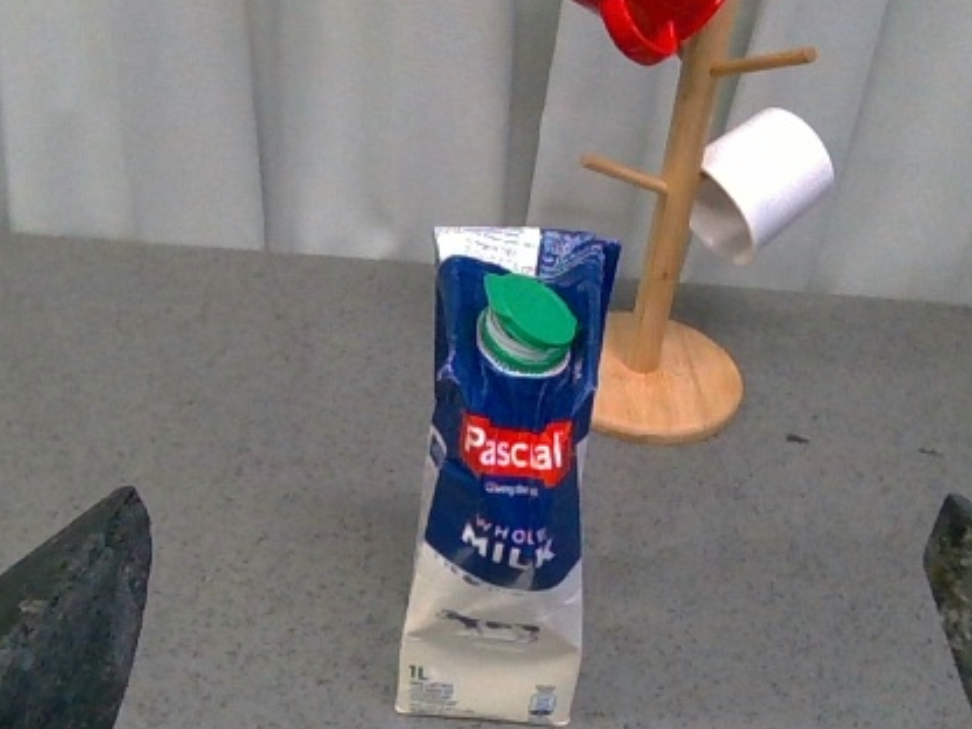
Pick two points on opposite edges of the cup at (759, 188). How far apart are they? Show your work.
Physical span ≈ 6.2 cm
Edges: (717, 141), (790, 223)
Span in the image = √((790 − 717)² + (223 − 141)²) = 110 px
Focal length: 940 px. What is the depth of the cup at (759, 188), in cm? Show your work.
Distance from the camera = focal length × physical span / span in the image = 940 × 6.2 / 110 = 53.0 cm
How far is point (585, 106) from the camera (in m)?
0.63
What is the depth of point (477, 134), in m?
0.66
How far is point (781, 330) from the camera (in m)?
0.67
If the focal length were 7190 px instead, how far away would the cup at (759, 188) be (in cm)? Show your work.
Distance from the camera = focal length × physical span / span in the image = 7190 × 6.2 / 110 = 405.3 cm
